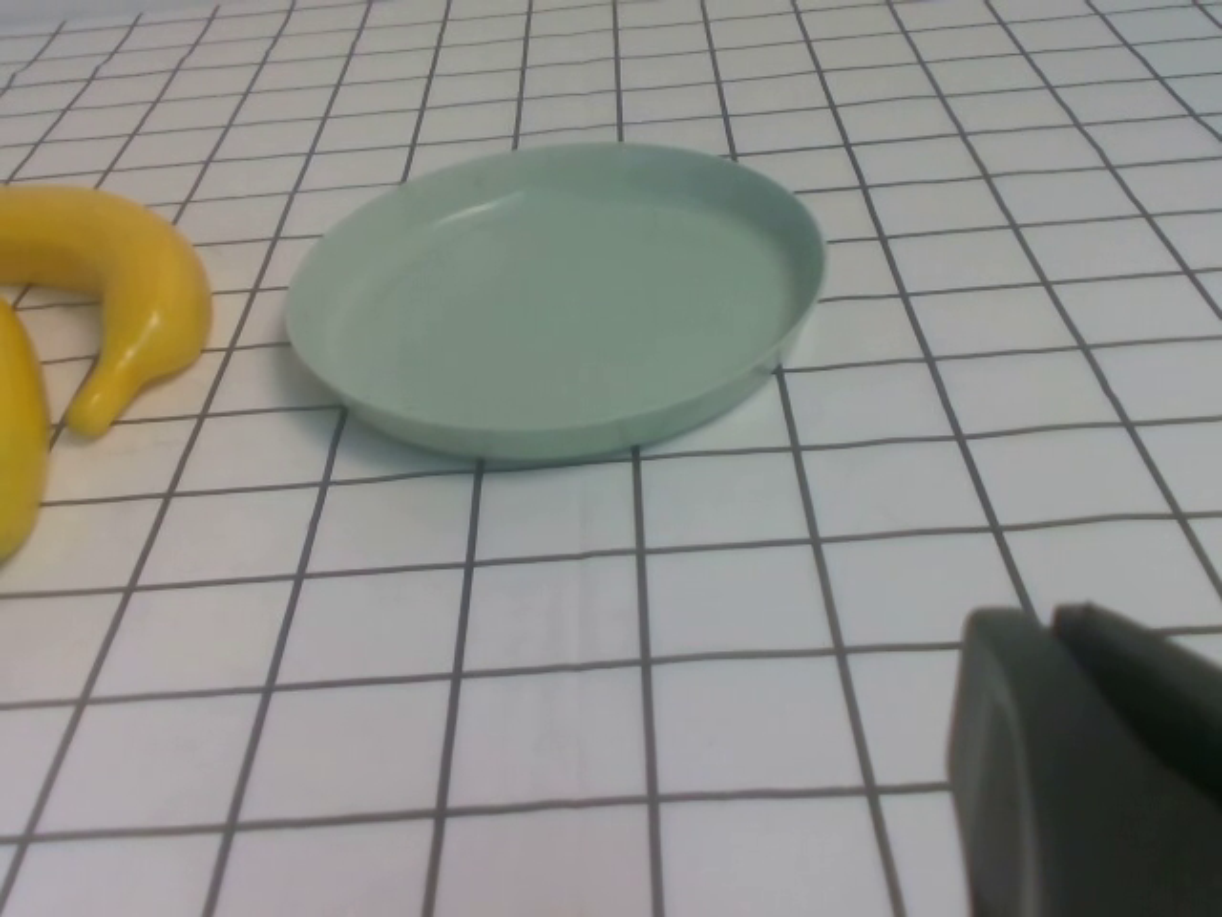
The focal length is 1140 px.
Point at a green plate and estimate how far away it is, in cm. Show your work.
Location: (556, 287)
Endpoints: (287, 328), (823, 279)
Size in pixels = √((823 − 287)² + (328 − 279)²) = 538 px
Actual size ≈ 18.3 cm
Depth = focal length × actual size / size in pixels = 1140 × 18.3 / 538 = 38.8 cm
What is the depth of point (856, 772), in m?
0.258
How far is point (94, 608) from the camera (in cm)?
31.5
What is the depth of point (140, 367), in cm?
37.6
